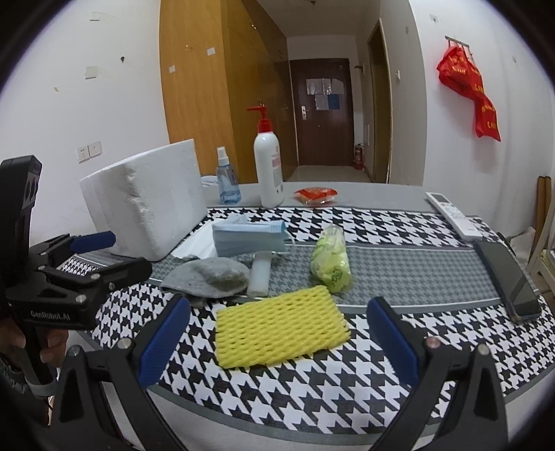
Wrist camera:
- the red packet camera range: 394 millimeters.
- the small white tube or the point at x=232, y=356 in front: The point at x=232, y=356.
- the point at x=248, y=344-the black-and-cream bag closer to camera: No black-and-cream bag visible.
